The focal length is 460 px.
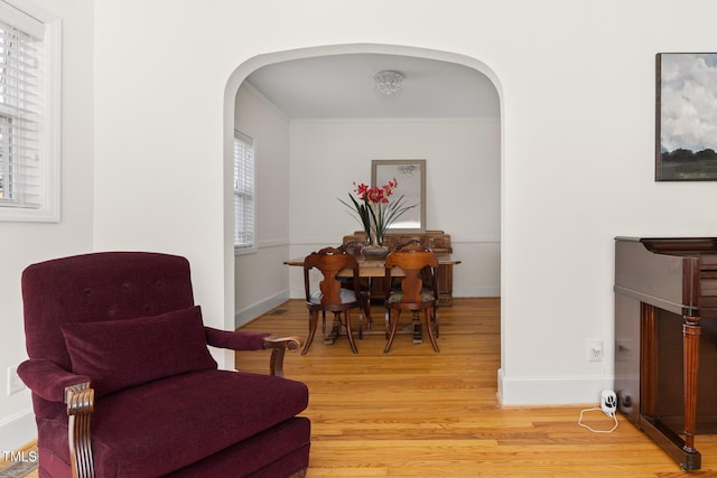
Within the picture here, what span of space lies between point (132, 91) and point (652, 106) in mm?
3063

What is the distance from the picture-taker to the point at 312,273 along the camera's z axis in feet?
22.8

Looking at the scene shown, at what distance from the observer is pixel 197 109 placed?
9.02ft

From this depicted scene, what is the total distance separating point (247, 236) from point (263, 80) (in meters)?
1.78

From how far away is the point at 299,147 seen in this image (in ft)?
23.1

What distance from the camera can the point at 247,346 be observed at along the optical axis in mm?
2086

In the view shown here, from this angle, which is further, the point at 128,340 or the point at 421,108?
the point at 421,108

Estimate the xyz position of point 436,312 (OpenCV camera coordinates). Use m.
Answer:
(0.74, 0.70, 4.42)

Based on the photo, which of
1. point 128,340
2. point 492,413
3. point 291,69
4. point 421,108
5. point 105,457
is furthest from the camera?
point 421,108

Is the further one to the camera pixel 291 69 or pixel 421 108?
pixel 421 108

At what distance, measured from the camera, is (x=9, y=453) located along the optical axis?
2.19 meters

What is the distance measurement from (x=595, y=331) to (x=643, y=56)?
5.38 ft

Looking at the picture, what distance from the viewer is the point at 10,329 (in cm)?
225

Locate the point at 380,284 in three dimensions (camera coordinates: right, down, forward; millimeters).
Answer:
(302, 636, 6426)

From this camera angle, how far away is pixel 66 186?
2.56 m

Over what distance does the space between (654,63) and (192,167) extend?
278cm

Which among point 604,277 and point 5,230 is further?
point 604,277

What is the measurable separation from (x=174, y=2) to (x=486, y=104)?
4409mm

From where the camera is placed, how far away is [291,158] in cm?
706

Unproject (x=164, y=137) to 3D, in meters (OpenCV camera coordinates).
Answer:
(-1.15, -0.60, 2.75)

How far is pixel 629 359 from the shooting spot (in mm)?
2566

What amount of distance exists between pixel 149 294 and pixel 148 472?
2.80ft

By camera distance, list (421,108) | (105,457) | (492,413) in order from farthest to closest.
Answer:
(421,108) > (492,413) > (105,457)
